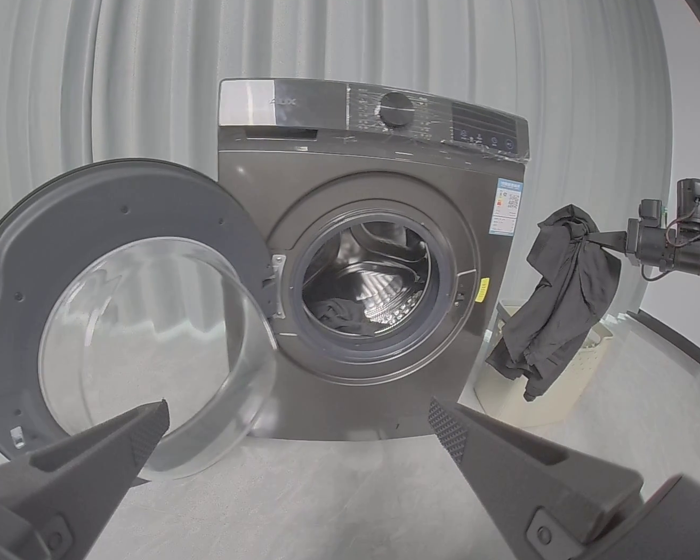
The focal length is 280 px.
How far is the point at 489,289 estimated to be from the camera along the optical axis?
0.603 metres

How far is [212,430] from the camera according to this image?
35.8 centimetres

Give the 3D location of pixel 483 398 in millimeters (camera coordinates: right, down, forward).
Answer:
(484, 414, 923)

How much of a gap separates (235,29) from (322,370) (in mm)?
1118

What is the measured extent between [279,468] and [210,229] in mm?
627

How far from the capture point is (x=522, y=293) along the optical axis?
1.362 metres

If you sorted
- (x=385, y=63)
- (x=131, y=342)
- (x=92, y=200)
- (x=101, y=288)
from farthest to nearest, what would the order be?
(x=385, y=63) > (x=131, y=342) > (x=101, y=288) > (x=92, y=200)

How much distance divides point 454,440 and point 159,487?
0.749m

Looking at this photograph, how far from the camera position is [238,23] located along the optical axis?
669 millimetres

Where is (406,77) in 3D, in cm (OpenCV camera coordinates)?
(23.5, -72.6, 86.8)

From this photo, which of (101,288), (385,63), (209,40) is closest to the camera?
(101,288)

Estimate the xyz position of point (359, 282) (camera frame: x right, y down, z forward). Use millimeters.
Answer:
(31, 9, 885)

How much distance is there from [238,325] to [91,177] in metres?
0.273

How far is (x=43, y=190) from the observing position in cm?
14.1

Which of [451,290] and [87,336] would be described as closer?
[87,336]

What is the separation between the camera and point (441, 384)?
27.05 inches

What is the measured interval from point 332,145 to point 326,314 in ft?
1.466

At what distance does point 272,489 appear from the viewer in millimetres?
557

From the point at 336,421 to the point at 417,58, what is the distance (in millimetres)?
1193

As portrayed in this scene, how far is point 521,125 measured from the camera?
48.0 cm

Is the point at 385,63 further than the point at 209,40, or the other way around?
the point at 385,63

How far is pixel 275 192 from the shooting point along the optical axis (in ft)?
1.475

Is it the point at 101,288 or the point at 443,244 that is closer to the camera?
the point at 101,288
